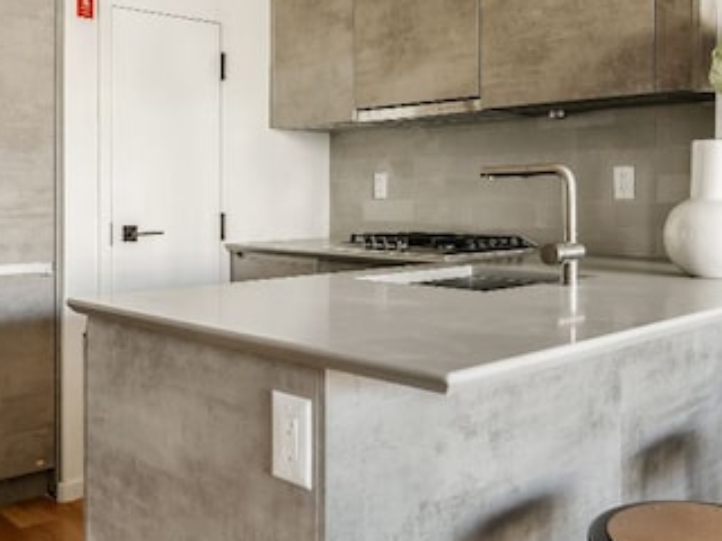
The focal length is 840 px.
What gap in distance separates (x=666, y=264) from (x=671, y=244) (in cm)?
44

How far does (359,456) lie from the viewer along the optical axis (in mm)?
1368

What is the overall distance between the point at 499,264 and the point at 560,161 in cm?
71

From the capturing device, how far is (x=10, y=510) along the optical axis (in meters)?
3.16

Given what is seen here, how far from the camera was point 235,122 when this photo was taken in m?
3.79

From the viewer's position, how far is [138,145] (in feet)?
11.3

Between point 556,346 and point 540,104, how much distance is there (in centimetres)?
180

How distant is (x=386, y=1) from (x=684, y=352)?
1.91 m

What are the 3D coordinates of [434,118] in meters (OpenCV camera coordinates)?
(0.29, -0.61, 3.36)

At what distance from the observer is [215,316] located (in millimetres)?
1519

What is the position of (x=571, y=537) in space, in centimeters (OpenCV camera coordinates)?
(45, 56, 188)

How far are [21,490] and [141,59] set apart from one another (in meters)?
1.77

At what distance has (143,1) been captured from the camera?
11.1 feet

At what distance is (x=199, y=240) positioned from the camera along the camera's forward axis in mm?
3688

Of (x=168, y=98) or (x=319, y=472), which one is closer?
(x=319, y=472)

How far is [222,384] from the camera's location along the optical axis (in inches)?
58.1

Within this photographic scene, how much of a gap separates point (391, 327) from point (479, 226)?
7.20ft

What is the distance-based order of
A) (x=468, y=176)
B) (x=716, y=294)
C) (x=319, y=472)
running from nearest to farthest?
(x=319, y=472) < (x=716, y=294) < (x=468, y=176)

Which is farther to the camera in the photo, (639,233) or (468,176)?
(468,176)

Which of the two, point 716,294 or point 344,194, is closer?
point 716,294

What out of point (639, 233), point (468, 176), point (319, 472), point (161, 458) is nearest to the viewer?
point (319, 472)

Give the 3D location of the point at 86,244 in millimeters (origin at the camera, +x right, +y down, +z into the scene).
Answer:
(-1088, -104, 3283)

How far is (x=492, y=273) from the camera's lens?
2.53 m
